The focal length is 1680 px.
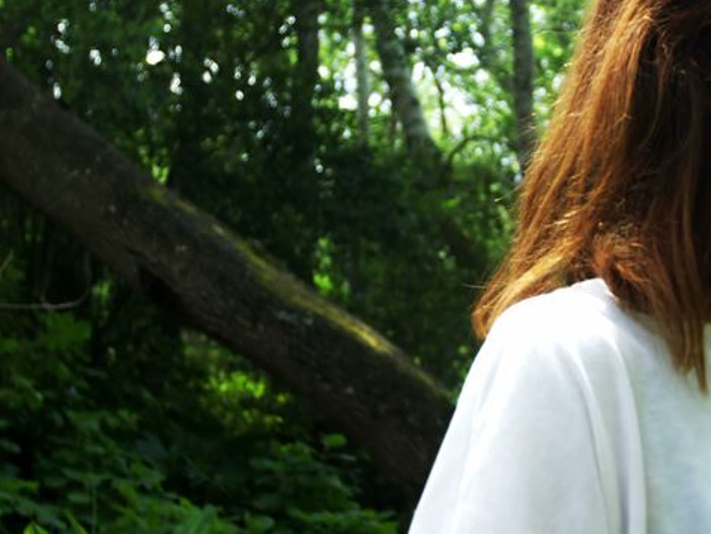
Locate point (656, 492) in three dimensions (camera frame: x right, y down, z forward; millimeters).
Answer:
(252, 190, 1394)

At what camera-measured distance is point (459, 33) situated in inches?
469

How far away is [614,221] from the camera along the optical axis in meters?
1.61

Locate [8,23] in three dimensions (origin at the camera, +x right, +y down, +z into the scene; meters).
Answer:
(-1.83, -1.29, 9.09)

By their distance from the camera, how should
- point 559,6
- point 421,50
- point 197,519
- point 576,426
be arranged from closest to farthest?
point 576,426 < point 197,519 < point 421,50 < point 559,6

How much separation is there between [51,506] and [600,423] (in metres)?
5.64

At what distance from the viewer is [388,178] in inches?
415

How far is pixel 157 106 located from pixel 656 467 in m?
8.60

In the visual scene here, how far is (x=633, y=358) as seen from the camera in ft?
4.71

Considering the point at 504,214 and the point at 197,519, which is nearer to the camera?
the point at 197,519

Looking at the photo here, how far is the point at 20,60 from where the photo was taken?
9.43 meters

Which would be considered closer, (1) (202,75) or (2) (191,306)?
(2) (191,306)

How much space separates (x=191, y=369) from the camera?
10.6 metres

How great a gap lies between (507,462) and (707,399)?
244mm

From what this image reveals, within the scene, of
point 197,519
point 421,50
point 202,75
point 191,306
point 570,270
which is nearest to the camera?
point 570,270

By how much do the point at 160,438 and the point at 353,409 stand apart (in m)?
1.62

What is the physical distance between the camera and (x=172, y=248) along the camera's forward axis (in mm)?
8065

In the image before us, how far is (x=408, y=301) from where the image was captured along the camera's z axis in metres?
11.0

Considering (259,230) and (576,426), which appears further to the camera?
(259,230)

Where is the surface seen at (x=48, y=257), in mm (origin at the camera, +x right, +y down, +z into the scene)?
(-1788, -54, 10059)

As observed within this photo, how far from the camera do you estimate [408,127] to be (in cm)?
1397

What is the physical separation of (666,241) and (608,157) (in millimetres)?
135

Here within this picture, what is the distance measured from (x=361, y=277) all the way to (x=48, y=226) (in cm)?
208
